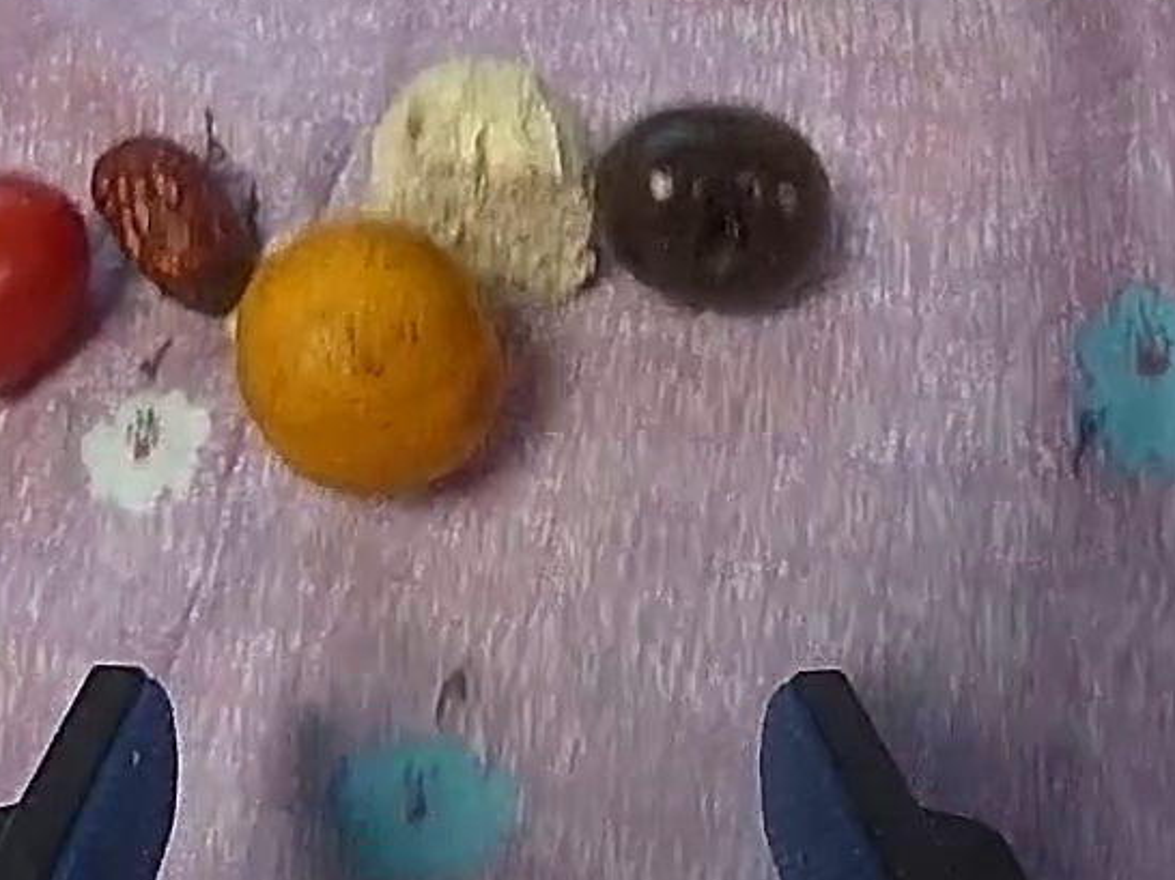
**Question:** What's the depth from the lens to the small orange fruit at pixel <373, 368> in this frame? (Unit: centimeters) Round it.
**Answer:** 14

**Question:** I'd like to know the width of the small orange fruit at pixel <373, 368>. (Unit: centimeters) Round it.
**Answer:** 3

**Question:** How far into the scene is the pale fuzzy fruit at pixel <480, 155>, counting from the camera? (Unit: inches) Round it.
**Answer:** 6

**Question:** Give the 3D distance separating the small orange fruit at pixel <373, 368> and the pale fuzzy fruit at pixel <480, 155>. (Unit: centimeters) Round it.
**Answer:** 3

